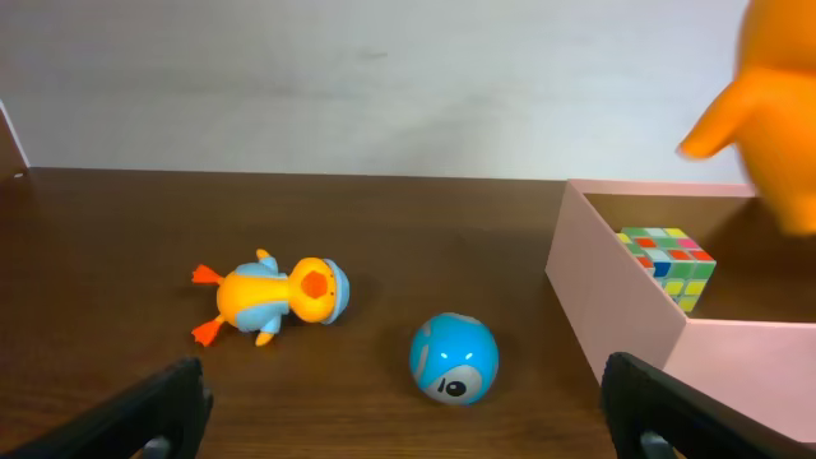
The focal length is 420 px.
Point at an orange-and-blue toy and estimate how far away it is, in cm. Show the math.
Pixel: (262, 293)
Opposite edges: (217, 297), (348, 297)
Size in pixels = 348 - 217 = 131 px
Real size ≈ 10.0 cm
Distance from the camera = focal length · real size / size in pixels = 420 · 10.0 / 131 = 32.1 cm
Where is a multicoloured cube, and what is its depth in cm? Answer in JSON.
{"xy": [670, 255], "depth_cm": 34.5}
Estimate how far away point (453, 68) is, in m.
0.548
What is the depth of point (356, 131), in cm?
59.2
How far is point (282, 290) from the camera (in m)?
0.317
